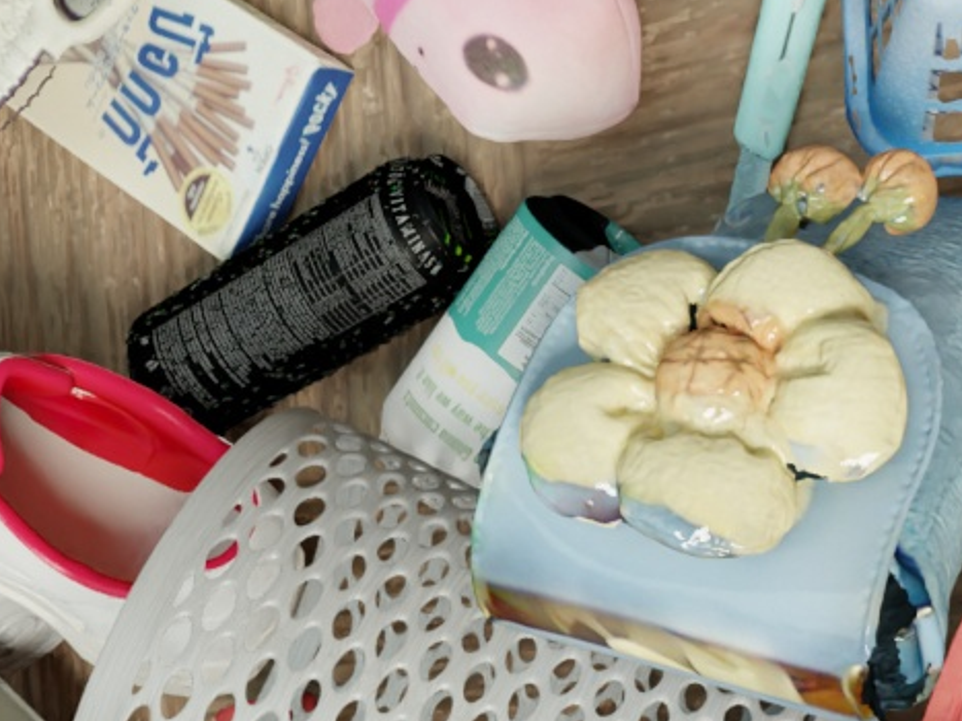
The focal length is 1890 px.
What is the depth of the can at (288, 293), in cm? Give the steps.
Edge pixels: (158, 395), (486, 194)
Real span ≈ 13.2 cm
Apparent span = sqrt((486 - 158)^2 + (395 - 194)^2) = 385 px
Depth = focal length * real span / apparent span = 1890 * 13.2 / 385 = 64.8 cm
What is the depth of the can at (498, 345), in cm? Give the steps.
Edge pixels: (591, 207), (417, 459)
Real span ≈ 9.8 cm
Apparent span = sqrt((591 - 417)^2 + (459 - 207)^2) = 306 px
Depth = focal length * real span / apparent span = 1890 * 9.8 / 306 = 60.5 cm
